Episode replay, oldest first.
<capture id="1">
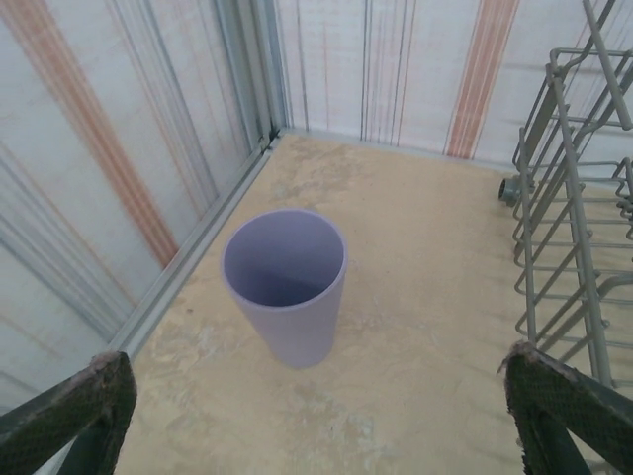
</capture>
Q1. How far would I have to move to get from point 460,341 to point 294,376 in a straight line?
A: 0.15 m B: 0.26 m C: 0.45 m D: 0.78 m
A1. A

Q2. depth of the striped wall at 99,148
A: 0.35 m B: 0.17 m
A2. A

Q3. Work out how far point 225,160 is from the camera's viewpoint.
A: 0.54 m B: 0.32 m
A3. A

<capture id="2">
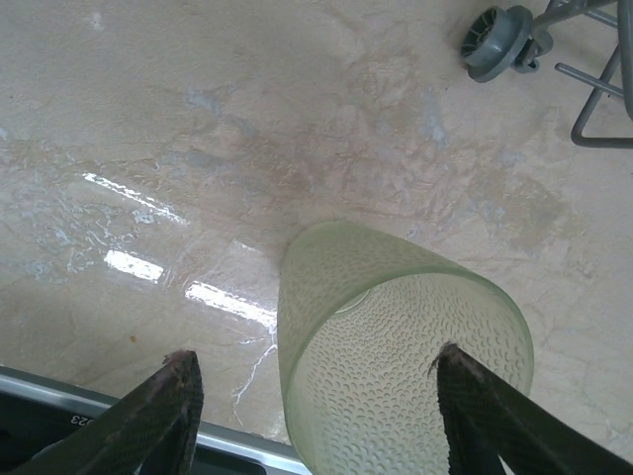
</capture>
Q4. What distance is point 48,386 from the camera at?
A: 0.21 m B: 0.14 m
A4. A

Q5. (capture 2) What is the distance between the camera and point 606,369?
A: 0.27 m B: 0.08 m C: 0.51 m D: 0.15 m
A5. A

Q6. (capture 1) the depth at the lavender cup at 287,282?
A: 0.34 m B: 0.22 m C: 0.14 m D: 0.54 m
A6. A

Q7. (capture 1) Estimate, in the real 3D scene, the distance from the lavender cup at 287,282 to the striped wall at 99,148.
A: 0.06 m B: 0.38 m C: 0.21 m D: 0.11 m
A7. C

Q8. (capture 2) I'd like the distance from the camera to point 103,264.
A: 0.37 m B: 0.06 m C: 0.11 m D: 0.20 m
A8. D

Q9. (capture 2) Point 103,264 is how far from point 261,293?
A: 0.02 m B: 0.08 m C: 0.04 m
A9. B

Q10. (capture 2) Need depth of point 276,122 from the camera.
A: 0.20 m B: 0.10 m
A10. A

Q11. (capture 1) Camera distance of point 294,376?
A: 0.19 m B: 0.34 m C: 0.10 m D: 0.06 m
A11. B

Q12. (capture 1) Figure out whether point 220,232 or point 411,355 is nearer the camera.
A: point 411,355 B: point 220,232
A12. A

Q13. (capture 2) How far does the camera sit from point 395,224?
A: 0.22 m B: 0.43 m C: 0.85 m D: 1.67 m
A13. A

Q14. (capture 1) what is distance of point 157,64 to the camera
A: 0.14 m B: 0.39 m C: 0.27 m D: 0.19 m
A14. B

